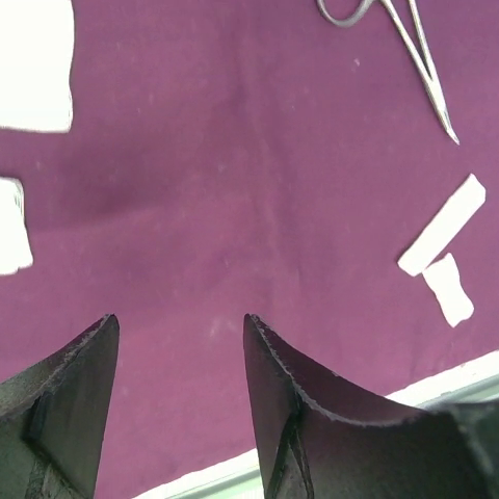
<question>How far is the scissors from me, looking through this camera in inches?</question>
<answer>Estimated at 7.9 inches.</answer>
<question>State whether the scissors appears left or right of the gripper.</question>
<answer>The scissors? right.</answer>
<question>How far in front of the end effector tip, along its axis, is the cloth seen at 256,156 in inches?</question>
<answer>Close to 3.4 inches.</answer>
